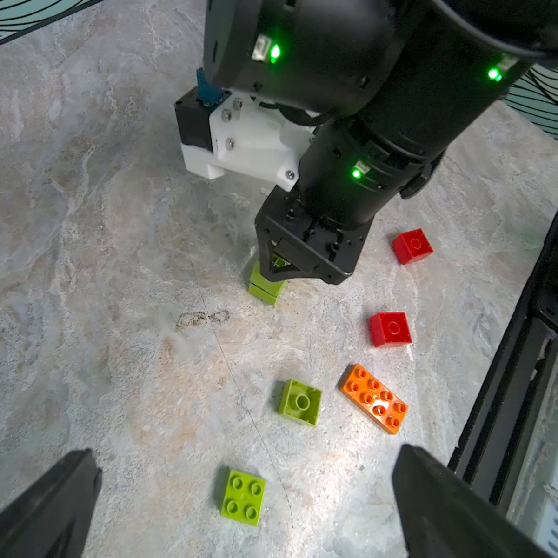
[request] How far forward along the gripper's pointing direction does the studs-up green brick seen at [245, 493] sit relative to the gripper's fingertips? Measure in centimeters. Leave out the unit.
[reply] 10.1
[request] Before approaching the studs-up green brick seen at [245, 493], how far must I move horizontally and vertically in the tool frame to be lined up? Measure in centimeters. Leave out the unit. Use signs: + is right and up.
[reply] [0.1, -18.1]
